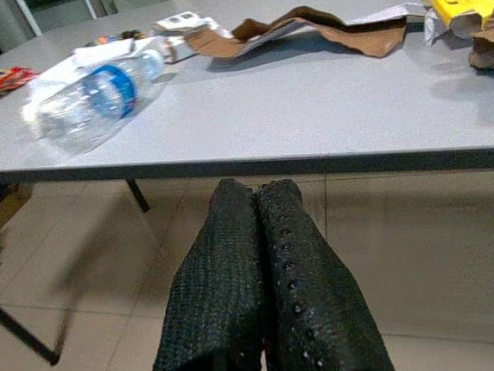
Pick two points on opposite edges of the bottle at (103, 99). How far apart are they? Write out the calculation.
Actual size: about 5.8 cm
Endpoints: (87, 74), (120, 126)
Size in pixels = sqrt((120 - 87)^2 + (126 - 74)^2) = 62 px
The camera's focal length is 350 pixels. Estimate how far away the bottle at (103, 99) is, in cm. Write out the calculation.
Depth = focal length * actual size / size in pixels = 350 * 5.8 / 62 = 32.7 cm
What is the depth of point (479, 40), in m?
0.23
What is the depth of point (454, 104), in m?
0.23
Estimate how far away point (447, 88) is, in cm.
24.7
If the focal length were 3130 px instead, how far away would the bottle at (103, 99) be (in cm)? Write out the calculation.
Depth = focal length * actual size / size in pixels = 3130 * 5.8 / 62 = 292.8 cm
